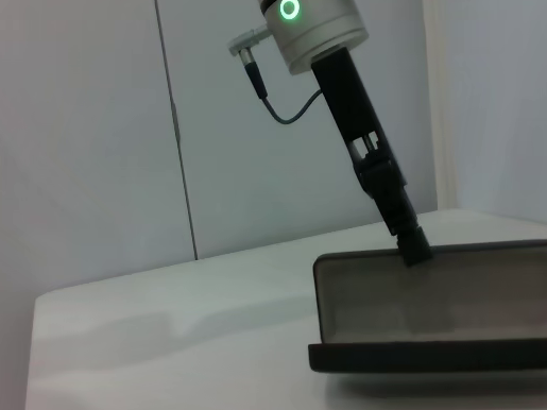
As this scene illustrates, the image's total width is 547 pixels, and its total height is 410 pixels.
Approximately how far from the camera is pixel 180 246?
0.813 metres

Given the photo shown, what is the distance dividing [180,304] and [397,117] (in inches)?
16.53

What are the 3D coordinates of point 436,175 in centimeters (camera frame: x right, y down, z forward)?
(23.3, -4.2, 93.0)

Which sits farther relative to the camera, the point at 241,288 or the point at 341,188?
the point at 341,188

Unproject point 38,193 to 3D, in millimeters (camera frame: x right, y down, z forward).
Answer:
(-270, -13, 737)

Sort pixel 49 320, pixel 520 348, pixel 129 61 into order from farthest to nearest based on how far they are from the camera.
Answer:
pixel 129 61
pixel 49 320
pixel 520 348

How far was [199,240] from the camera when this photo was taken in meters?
0.821

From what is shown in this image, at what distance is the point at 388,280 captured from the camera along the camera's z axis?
1.366ft

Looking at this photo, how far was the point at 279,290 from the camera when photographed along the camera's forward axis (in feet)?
2.158

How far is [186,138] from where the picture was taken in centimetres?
78.7

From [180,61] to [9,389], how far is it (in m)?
0.440

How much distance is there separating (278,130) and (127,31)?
0.221 meters

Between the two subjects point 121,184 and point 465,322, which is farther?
point 121,184

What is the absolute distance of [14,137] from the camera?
0.716 metres

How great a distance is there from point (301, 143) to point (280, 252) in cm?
14.7

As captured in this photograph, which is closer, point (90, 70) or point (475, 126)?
point (90, 70)

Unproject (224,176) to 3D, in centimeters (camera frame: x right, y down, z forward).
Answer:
(-6.2, -3.6, 81.6)

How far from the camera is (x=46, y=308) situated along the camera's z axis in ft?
2.246

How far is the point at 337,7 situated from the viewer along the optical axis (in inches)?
14.79

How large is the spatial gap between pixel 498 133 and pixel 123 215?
0.473m

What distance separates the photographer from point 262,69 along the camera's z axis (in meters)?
0.803

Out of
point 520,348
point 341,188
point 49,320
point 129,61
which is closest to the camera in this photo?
point 520,348

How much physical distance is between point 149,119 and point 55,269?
21.0 cm
